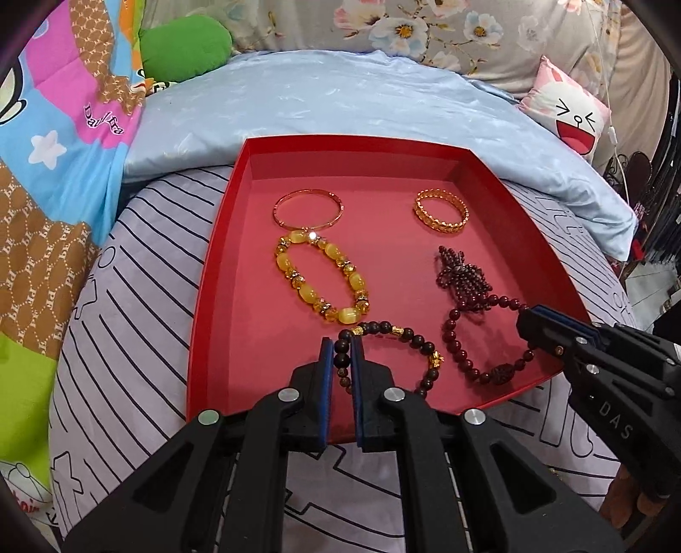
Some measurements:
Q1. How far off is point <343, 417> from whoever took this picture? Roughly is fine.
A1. approx. 13 centimetres

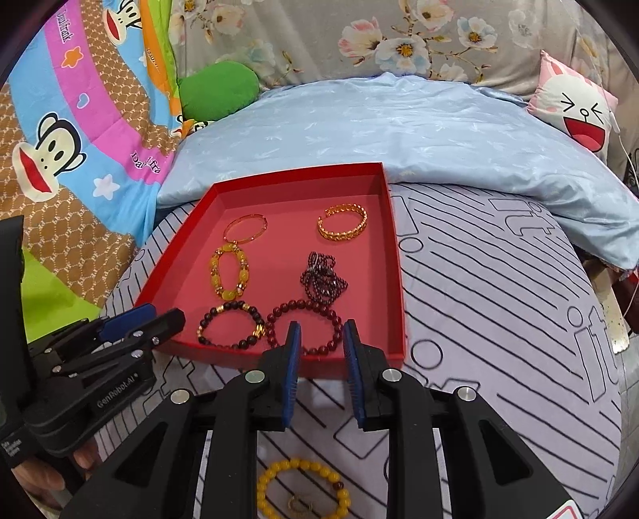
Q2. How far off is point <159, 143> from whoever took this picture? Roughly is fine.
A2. approx. 48 centimetres

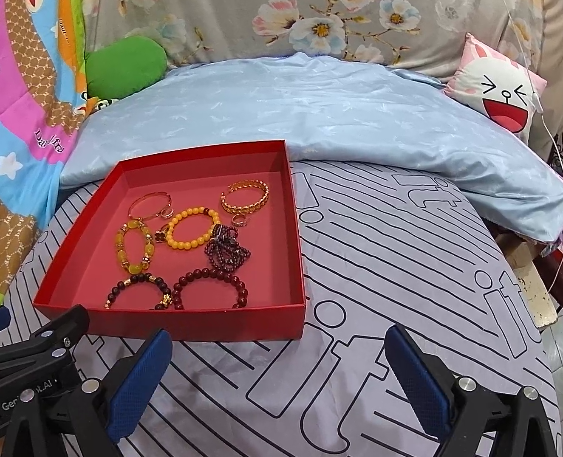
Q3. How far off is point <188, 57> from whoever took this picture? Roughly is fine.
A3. approx. 88 centimetres

